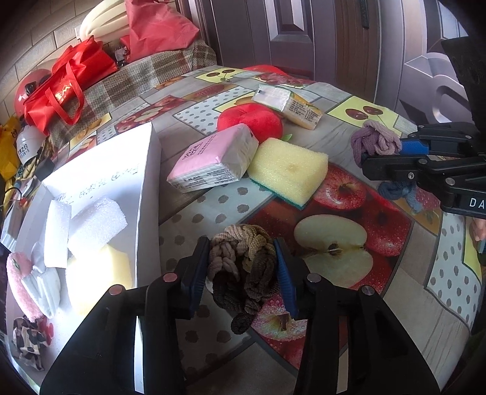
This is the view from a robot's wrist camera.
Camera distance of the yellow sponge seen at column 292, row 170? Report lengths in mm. ~135 millimetres
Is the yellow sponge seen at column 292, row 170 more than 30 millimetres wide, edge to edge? yep
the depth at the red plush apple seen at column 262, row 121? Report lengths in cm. ~16.3 centimetres
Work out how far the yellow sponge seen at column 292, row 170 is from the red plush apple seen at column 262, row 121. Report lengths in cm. ~6.1 centimetres
